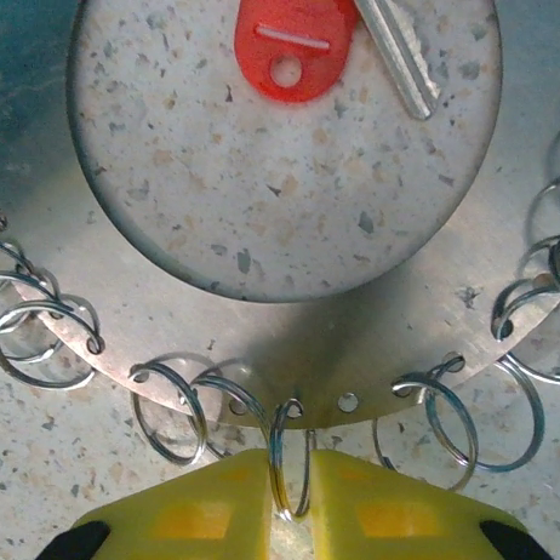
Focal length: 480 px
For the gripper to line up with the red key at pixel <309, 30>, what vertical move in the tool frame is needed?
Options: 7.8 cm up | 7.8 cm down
7.8 cm up
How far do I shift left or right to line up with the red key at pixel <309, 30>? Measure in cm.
0.4 cm right
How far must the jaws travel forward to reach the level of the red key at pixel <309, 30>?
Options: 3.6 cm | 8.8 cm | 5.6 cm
3.6 cm
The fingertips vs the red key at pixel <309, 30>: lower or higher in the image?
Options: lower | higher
lower
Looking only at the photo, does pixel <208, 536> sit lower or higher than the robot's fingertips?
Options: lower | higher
lower
